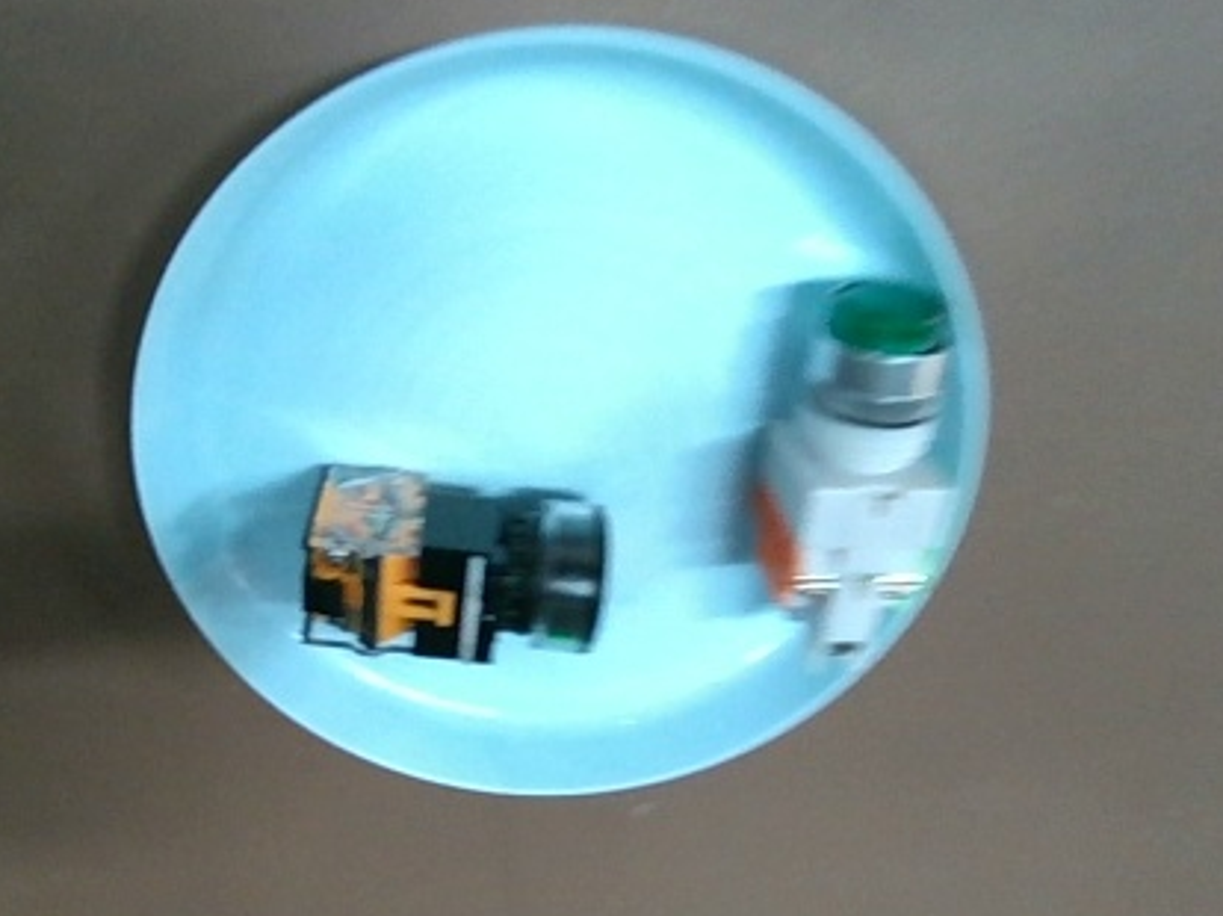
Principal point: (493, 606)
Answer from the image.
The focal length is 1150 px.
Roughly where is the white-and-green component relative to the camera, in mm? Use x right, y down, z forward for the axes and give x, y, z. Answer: (76, -28, 237)
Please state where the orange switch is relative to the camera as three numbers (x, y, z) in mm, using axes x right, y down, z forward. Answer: (-10, -8, 245)
